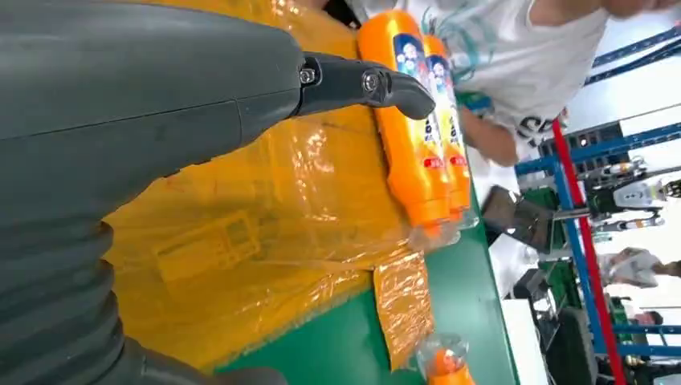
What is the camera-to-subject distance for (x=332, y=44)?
399 millimetres

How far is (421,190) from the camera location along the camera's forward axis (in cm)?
39.3

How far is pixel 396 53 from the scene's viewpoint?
0.40m

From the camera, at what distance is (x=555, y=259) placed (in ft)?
6.55

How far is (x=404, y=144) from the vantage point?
391mm

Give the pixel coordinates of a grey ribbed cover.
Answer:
[56, 305]

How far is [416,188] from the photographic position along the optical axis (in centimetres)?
39.2
